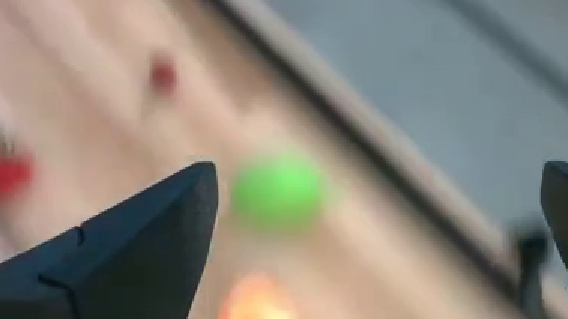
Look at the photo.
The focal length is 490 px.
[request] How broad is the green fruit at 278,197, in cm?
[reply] 6.7
